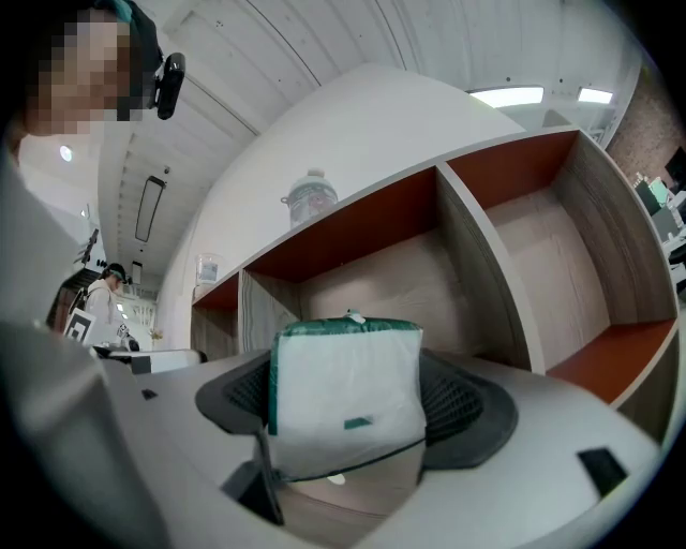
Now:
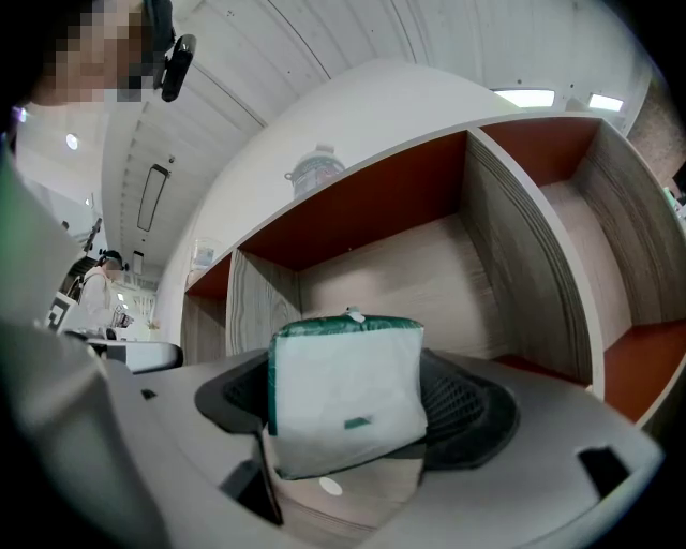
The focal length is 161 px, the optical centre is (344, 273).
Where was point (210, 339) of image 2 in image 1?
[218, 348]
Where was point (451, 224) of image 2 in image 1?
[431, 239]
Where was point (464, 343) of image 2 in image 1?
[446, 344]
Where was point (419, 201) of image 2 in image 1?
[400, 222]
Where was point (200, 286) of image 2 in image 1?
[208, 300]
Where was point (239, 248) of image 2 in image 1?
[245, 268]
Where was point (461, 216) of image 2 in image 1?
[439, 231]
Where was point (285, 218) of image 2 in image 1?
[285, 244]
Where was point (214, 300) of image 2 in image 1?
[221, 312]
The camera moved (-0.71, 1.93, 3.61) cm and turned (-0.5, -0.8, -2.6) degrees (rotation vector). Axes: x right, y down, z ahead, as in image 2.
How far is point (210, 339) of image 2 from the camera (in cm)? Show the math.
Match in image 1: (218, 348)
Lens distortion: too large to triangulate
Depth by eye: about 35.8 cm
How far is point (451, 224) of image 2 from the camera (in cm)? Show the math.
Match in image 1: (431, 239)
Lens distortion: too large to triangulate
Depth by eye: about 20.5 cm
